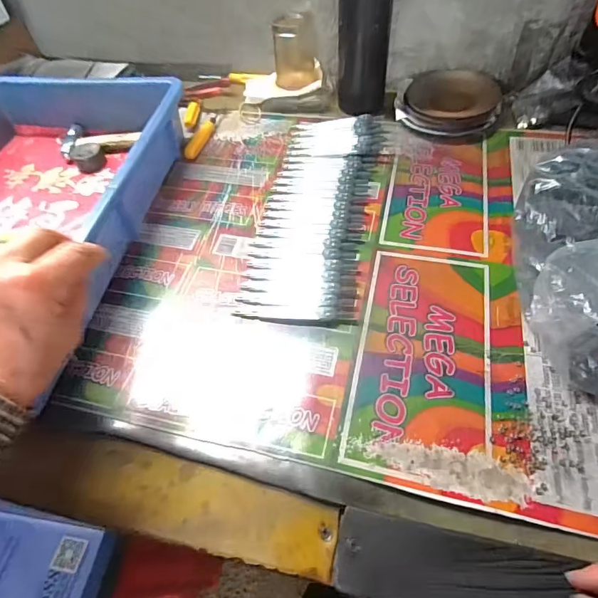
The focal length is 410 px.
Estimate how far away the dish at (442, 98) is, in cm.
55.4
